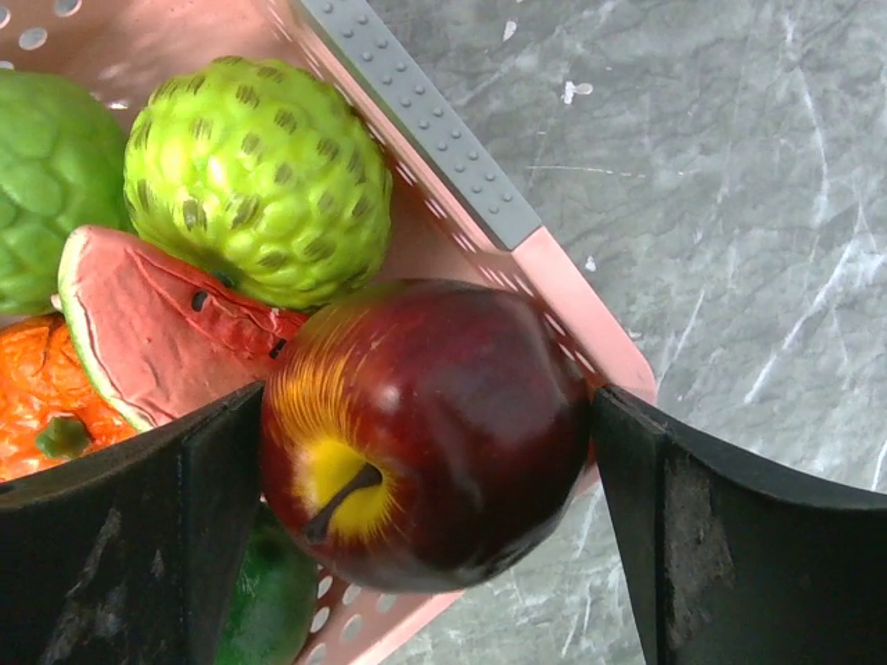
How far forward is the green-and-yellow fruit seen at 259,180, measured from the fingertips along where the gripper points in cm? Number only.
2.9

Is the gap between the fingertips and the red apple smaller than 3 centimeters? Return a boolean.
false

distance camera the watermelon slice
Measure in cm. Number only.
12.1

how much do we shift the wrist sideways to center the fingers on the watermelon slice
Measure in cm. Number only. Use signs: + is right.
-6.0

